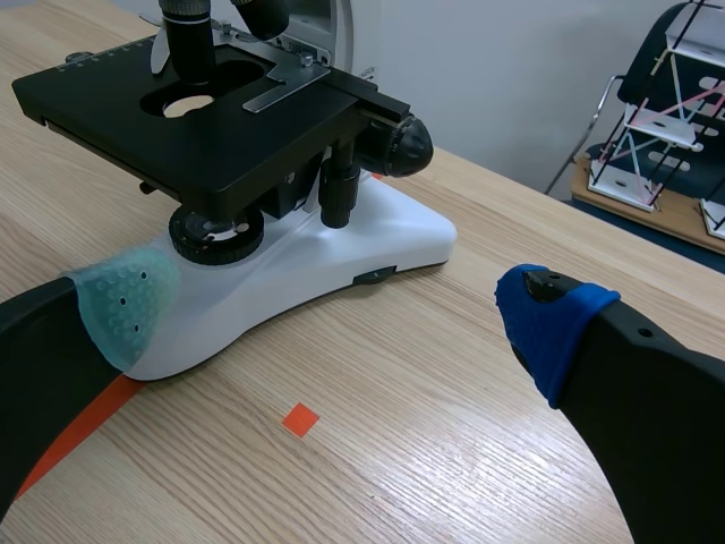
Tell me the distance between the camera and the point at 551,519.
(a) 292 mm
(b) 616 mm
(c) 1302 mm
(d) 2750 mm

a

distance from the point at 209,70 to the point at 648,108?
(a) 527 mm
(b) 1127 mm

b

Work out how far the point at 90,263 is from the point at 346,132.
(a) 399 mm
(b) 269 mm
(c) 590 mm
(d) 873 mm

b

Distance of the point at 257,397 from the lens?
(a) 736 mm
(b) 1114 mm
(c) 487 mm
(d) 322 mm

d

